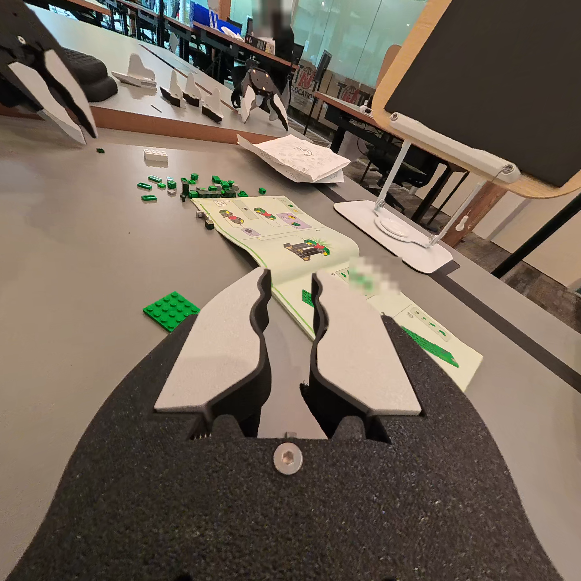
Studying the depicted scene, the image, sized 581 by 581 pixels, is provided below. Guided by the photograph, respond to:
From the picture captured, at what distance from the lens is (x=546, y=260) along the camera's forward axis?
9.124 feet

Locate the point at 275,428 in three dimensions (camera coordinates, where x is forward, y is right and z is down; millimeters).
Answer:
(169, -11, 95)

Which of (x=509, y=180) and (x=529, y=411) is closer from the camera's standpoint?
(x=529, y=411)

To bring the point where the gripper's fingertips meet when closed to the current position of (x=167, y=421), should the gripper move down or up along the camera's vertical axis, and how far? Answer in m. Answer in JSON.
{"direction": "down", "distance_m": 0.042}

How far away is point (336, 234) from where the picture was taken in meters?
0.378

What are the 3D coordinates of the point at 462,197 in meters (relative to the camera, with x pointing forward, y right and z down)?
(3.166, 2.234, -1.205)

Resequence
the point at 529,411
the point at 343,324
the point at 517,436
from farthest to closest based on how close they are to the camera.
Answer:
1. the point at 529,411
2. the point at 517,436
3. the point at 343,324

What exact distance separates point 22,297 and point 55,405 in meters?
0.094

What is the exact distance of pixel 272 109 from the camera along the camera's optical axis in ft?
2.346

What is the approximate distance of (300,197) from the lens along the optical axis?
0.476 m

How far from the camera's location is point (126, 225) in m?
0.268

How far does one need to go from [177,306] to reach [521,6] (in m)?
0.562

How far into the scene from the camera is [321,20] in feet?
13.204

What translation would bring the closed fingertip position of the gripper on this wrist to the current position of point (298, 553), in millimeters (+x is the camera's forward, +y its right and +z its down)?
(-105, 1, 51)

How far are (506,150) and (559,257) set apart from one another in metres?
3.582

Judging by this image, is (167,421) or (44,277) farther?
(44,277)

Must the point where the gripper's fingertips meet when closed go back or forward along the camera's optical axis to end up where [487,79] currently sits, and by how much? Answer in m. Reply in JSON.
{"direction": "forward", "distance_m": 0.196}

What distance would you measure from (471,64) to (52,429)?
23.63 inches

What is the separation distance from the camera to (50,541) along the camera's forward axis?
0.042 m

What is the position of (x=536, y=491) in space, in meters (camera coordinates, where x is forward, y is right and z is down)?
(0.193, 0.195, 0.159)

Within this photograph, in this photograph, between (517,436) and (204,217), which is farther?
(204,217)

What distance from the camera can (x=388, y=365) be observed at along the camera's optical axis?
0.074 meters

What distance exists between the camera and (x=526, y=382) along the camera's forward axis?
0.285 m

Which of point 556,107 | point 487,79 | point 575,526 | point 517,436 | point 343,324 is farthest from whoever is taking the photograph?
point 487,79

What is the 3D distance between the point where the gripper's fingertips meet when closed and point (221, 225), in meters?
0.216

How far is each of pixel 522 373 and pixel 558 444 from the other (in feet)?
0.263

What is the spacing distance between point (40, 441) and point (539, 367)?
490mm
